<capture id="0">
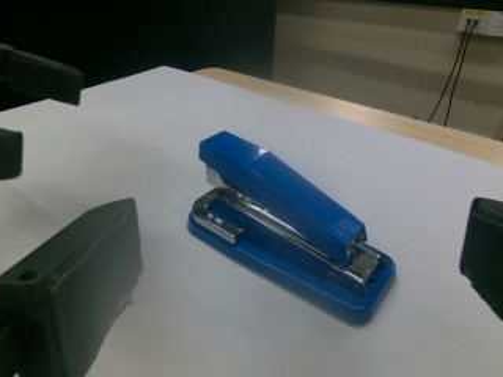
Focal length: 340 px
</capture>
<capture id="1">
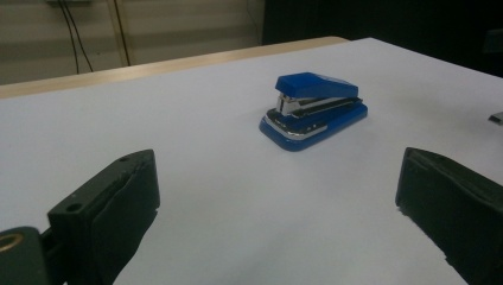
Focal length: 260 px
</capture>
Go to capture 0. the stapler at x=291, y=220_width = 5.9 cm
